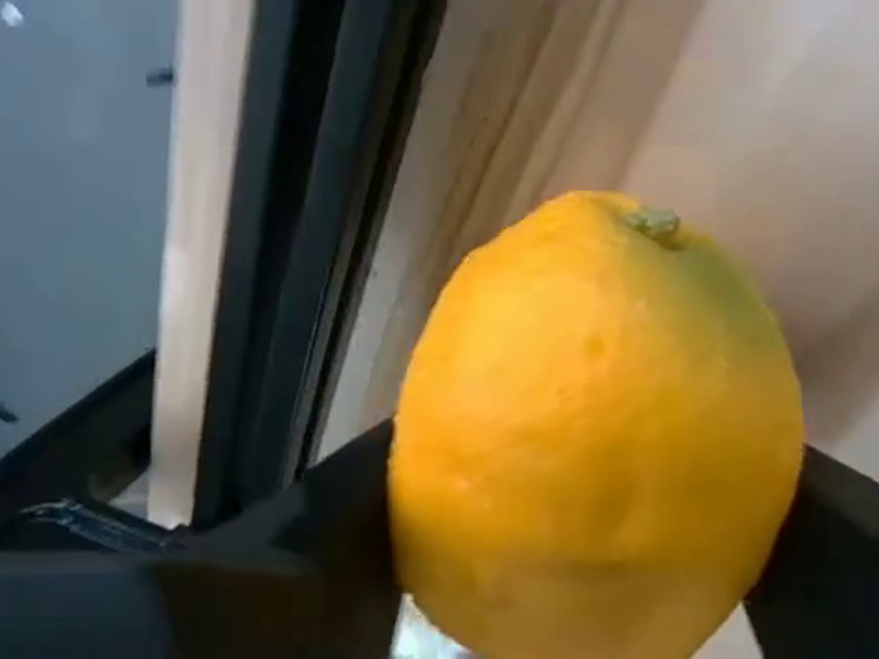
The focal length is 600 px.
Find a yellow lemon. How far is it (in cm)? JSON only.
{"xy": [599, 421], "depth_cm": 6.5}
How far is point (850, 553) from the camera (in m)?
0.06
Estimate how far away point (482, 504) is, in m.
0.07
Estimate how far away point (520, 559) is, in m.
0.07
